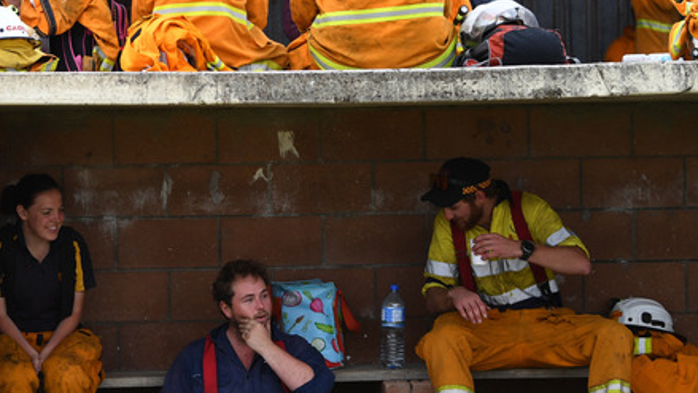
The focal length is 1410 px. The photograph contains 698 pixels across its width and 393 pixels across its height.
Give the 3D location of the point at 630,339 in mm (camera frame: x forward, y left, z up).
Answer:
(6586, -1269, -646)

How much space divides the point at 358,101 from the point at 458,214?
3.64ft

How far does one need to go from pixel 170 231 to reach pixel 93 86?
144 centimetres

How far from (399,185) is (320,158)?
16.4 inches

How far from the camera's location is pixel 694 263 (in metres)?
7.28

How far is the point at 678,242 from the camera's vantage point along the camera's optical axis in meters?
7.26

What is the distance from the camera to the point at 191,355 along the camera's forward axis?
21.1 ft

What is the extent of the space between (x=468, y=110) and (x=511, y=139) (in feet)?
0.86

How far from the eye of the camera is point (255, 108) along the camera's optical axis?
6834 millimetres

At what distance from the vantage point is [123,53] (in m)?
6.12

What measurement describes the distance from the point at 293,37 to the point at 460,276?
8.13ft

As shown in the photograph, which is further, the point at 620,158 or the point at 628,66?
the point at 620,158

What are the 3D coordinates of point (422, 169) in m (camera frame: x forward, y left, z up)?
(7.06, -0.36, 0.13)

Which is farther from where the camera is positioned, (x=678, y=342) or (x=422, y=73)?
(x=678, y=342)

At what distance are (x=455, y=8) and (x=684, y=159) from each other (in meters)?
1.38

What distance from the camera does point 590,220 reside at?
719 cm

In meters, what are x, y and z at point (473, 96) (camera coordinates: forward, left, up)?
(5.84, -0.50, 0.41)

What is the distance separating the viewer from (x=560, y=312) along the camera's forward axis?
22.4 feet

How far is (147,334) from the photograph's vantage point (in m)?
6.90

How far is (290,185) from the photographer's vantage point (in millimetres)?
6981
